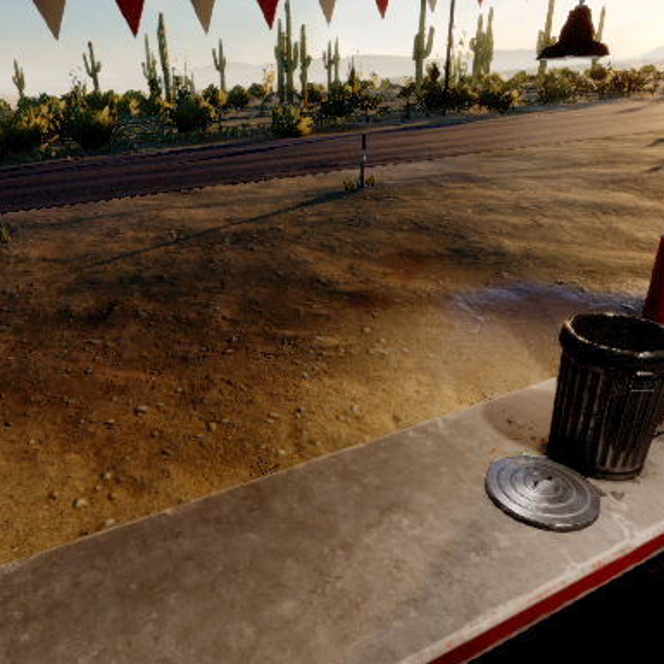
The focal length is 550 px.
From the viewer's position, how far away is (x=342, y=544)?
3117mm

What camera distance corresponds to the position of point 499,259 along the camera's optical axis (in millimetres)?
8187

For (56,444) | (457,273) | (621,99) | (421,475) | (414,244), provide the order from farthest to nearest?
(621,99), (414,244), (457,273), (56,444), (421,475)

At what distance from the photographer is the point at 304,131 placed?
23468 millimetres

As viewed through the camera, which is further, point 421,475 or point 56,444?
point 56,444

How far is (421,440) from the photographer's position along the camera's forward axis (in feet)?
13.2

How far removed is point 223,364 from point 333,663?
3.24 metres

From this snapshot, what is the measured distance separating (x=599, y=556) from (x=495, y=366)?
99.8 inches

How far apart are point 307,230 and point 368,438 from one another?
5594 mm

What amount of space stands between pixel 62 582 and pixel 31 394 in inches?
97.1

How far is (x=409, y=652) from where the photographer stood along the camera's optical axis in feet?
8.37

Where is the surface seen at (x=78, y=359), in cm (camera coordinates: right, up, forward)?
(-256, -27, 532)

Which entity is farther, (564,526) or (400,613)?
(564,526)

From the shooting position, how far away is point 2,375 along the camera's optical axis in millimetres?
4989

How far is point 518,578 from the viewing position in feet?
9.71

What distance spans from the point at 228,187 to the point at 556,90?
2962 centimetres

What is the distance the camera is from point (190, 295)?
681 centimetres

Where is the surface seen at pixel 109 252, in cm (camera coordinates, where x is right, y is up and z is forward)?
(-349, 124, 826)

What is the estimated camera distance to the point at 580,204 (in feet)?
35.9

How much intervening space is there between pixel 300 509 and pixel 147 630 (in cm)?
110

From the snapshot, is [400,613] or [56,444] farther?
[56,444]

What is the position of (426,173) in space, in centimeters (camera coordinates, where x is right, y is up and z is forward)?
(227, 394, 1394)

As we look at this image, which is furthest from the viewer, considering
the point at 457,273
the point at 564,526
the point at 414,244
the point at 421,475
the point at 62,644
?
the point at 414,244
